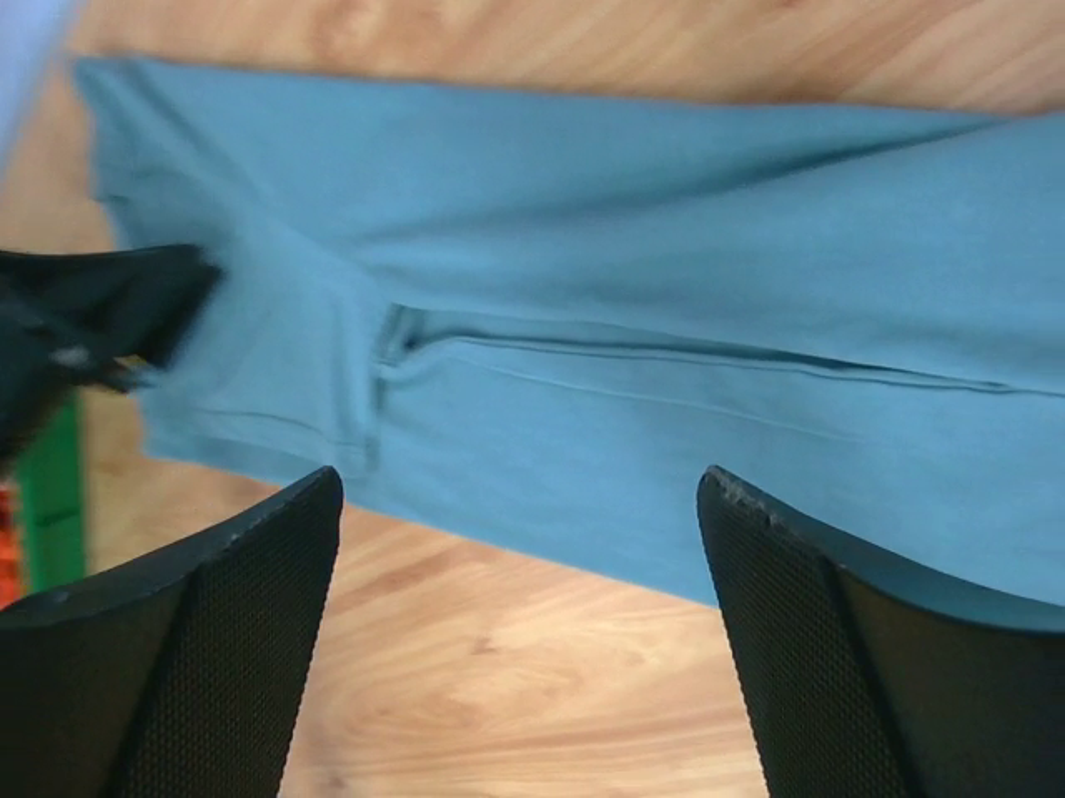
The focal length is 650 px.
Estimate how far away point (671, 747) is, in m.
0.38
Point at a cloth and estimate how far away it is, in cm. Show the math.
Position in the image: (520, 308)
Opposite edges: (557, 560), (585, 97)
Size in pixels = sqrt((585 - 557)**2 + (560 - 97)**2) = 464 px
Physical size ~ 24.1 cm
Depth = focal length * physical size / size in pixels = 650 * 24.1 / 464 = 33.8 cm
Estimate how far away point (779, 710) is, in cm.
10.4
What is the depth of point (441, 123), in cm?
31.7
